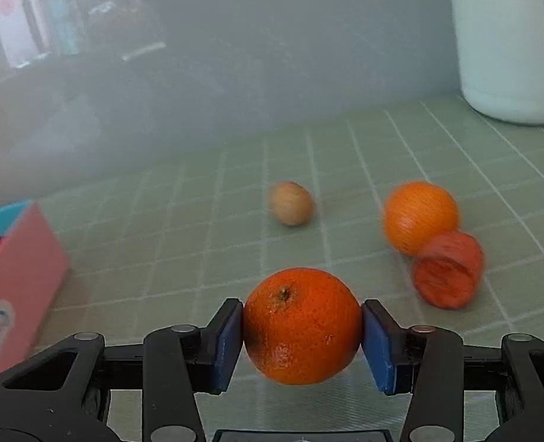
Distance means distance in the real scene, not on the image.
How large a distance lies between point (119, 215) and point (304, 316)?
25.9cm

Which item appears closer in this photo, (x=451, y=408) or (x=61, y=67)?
(x=451, y=408)

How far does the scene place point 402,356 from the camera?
98 millimetres

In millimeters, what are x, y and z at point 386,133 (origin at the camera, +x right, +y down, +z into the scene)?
(93, -71, 346)

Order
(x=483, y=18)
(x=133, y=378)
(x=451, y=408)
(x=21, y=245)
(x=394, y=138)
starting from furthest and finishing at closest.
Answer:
(x=394, y=138), (x=483, y=18), (x=21, y=245), (x=133, y=378), (x=451, y=408)

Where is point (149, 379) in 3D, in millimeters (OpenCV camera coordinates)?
(-24, 31, 80)

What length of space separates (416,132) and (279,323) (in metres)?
0.26

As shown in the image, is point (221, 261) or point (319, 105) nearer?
point (221, 261)

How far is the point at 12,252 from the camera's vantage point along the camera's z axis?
0.760 ft

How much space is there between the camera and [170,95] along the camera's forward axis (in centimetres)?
42.3

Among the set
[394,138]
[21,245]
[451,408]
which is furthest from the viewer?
[394,138]

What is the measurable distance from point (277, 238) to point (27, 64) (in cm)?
35.3

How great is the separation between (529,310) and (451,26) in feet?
1.03

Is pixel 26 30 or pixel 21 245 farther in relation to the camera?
pixel 26 30

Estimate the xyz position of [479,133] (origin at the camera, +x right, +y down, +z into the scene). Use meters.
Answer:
(0.159, -0.067, 0.308)

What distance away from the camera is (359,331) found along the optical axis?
129 millimetres

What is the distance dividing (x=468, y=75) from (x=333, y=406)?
28.4cm

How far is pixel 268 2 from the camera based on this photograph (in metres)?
0.37

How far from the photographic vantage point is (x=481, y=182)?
256 millimetres

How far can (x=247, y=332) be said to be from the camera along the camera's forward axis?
0.13 metres

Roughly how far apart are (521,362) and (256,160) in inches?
11.75

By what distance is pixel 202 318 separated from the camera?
0.22m

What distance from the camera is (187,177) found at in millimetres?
365
